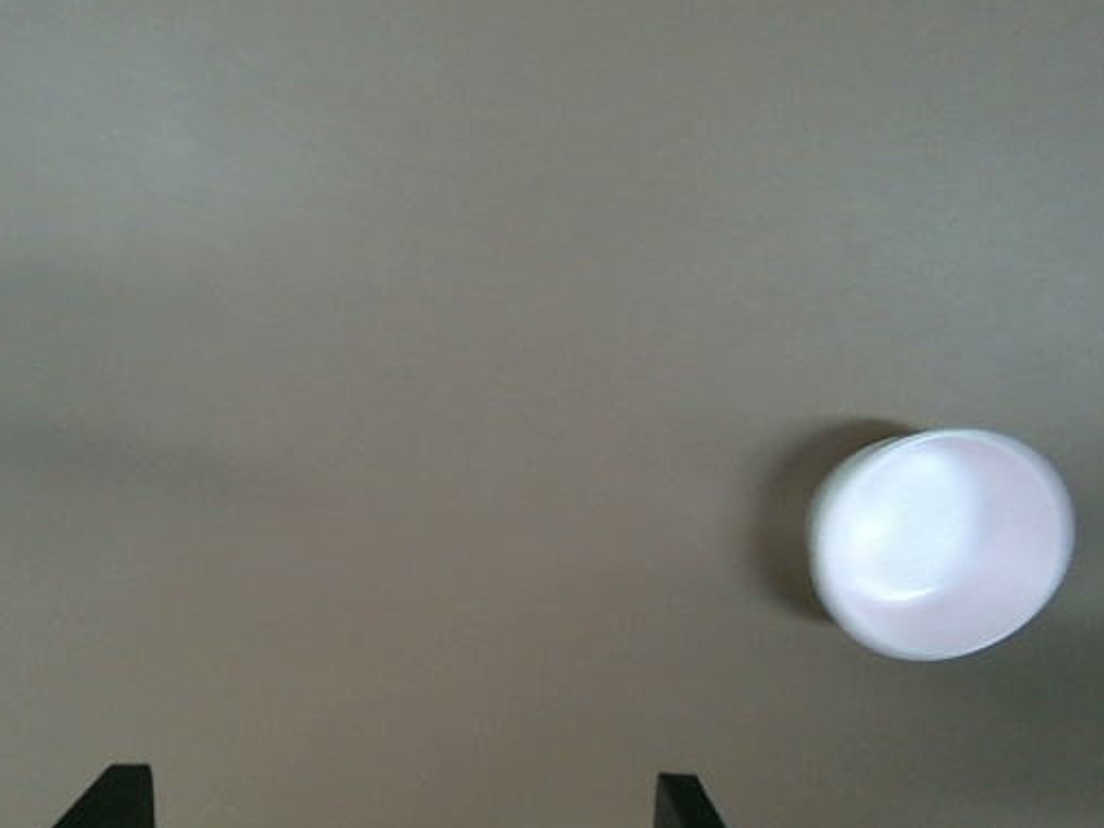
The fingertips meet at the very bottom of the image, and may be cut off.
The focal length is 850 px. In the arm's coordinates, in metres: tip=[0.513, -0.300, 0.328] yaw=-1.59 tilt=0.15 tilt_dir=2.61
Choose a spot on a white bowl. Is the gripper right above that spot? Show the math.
White bowl: pixel (938, 528)
Going straight down, the gripper lands at: (482, 484)
Offset right in the image ≈ 0.238 m
Offset up in the image ≈ -0.017 m
Image right, in the arm's axes = (cos(yaw), sin(yaw)) = (cos(-1.59), sin(-1.59)) = (-0.019, -1.000)
Image up, in the arm's axes = (-sin(yaw), cos(yaw)) = (1.000, -0.019)
Move = offset right × image right + offset up × image up = 0.238 × (-0.019, -1.000) + (-0.017) × (1.000, -0.019) = (-0.022, -0.238) m
New position = tip + move = (0.513, -0.300) + (-0.022, -0.238) = (0.491, -0.538) m
Length of the move = √((-0.022)² + (-0.238)²) = 0.239 m
Lined up (within 0.02 m)? 0.239 ≥ 0.02, so no
